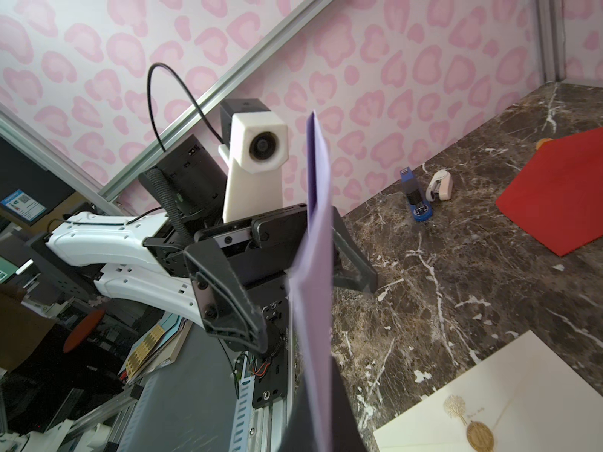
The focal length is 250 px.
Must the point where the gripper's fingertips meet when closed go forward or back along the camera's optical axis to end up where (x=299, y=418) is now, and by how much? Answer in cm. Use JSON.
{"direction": "back", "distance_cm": 2.9}

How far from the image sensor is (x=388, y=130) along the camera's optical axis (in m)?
0.616

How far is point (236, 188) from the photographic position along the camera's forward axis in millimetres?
188

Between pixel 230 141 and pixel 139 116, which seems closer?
pixel 230 141

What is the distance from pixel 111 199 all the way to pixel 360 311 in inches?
25.75

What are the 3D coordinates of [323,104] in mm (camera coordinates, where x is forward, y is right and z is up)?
(589, 54, 263)

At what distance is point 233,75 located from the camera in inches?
20.75

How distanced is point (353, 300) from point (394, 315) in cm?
8.8

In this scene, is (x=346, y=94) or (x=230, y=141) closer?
(x=230, y=141)

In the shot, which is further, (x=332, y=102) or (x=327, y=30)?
(x=332, y=102)

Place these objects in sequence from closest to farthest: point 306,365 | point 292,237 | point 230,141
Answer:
1. point 306,365
2. point 230,141
3. point 292,237

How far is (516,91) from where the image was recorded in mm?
559

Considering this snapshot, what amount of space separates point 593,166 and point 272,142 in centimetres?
48.0

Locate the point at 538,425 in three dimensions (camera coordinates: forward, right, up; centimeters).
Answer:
(22.7, 22.9, -18.0)

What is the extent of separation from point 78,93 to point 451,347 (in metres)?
0.824

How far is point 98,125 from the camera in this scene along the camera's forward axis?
1.987 ft

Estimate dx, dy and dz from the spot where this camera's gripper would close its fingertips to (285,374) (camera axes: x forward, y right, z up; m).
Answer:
(0.354, -0.033, -0.193)

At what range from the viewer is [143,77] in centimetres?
56.0

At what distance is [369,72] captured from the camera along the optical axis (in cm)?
55.4

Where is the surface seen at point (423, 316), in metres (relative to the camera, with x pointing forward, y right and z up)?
(0.367, 0.183, -0.126)

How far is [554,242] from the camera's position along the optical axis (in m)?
0.314

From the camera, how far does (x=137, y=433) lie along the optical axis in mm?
608

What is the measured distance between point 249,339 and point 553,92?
718mm

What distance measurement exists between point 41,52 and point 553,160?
0.943m

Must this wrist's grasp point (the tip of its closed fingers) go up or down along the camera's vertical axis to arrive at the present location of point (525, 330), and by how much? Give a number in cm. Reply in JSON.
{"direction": "down", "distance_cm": 6.4}

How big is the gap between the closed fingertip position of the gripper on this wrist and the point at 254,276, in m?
0.110

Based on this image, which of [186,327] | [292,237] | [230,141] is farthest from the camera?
[186,327]
